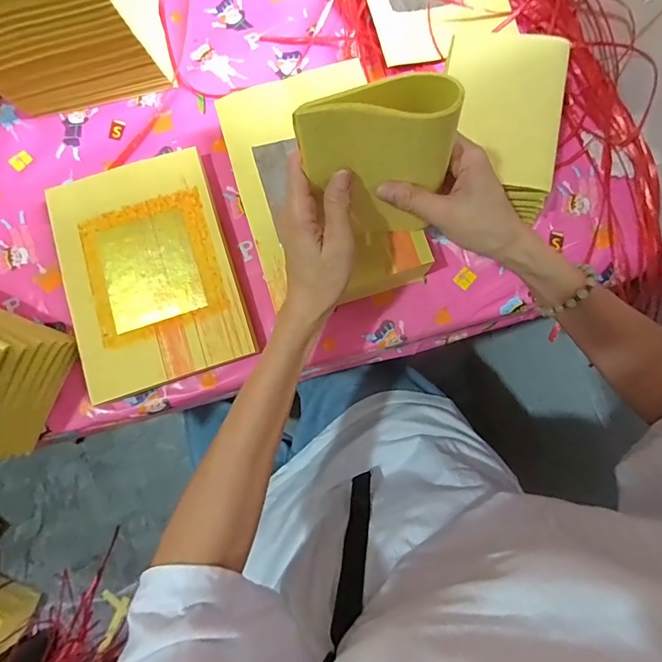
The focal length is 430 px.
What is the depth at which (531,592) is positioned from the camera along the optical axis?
0.827 feet

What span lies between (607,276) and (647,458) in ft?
0.605

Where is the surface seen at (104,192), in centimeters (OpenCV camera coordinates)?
(-23.3, -14.5, 43.8)

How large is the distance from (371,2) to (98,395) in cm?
50.9

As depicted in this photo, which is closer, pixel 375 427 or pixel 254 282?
pixel 254 282

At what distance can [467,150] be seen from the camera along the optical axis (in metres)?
0.302

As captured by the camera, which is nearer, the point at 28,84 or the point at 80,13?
the point at 80,13

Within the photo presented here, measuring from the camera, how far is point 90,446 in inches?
45.99

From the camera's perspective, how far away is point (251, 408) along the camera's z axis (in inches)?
12.87

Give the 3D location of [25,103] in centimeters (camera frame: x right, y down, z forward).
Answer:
(-32.9, -24.7, 44.9)

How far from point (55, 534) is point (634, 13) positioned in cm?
152.7

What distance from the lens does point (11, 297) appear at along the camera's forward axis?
17.85 inches

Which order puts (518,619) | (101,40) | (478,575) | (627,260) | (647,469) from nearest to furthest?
(518,619) → (478,575) → (647,469) → (101,40) → (627,260)

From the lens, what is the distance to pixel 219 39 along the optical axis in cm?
47.8

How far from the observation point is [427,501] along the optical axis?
468mm

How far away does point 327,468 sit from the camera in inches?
22.20

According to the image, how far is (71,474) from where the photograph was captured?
1.180 metres

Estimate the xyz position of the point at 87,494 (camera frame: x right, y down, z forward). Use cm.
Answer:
(-63.1, 41.5, 118.2)

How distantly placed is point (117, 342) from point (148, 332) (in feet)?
0.095

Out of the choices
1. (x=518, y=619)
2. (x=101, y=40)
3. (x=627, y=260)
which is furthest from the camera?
(x=627, y=260)

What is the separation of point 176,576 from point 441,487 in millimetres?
283

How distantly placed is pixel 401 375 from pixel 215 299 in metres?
0.288

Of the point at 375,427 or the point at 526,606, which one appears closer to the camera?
the point at 526,606
